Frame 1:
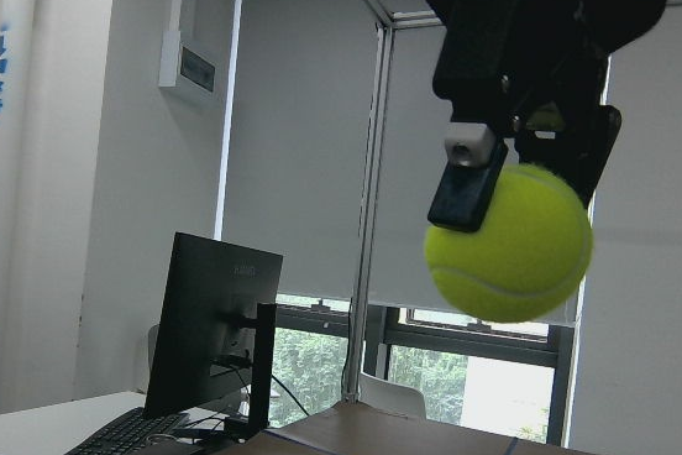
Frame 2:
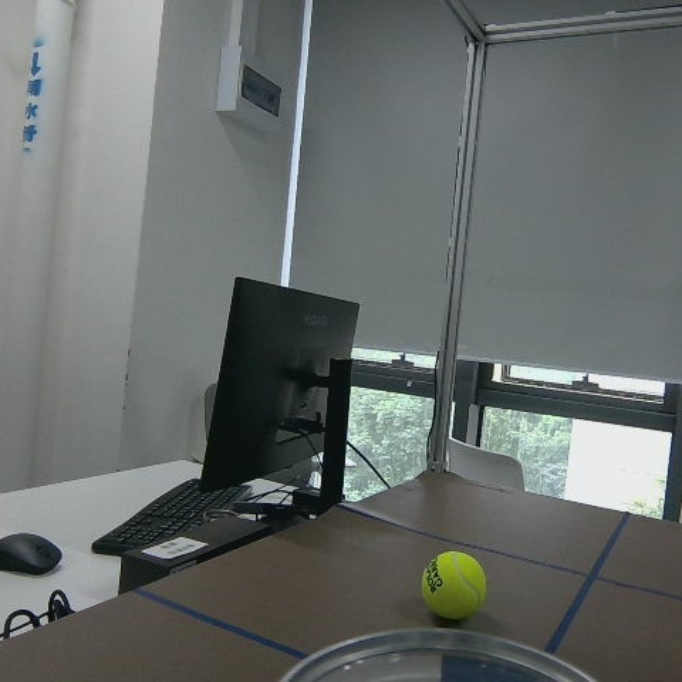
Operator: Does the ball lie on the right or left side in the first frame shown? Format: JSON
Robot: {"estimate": "right"}
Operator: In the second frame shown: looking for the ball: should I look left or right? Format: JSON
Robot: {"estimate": "right"}
